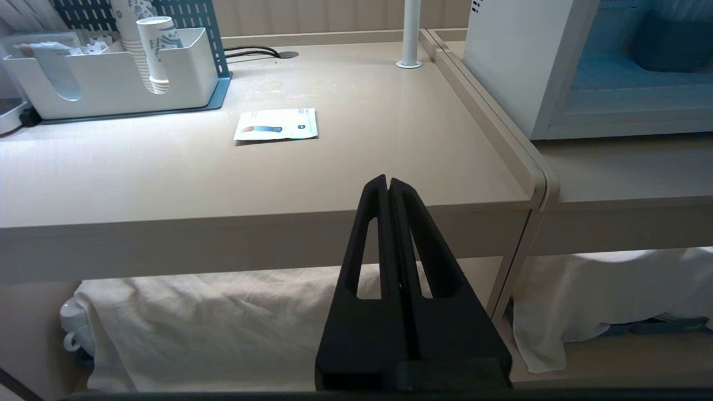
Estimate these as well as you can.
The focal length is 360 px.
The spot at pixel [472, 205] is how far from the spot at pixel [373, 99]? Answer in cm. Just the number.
32.1
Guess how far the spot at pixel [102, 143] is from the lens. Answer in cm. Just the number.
55.6
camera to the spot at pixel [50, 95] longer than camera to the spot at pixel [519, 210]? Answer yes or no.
yes
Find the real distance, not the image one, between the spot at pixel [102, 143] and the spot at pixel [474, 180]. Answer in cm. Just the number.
55.1
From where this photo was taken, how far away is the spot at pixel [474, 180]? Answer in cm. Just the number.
45.5
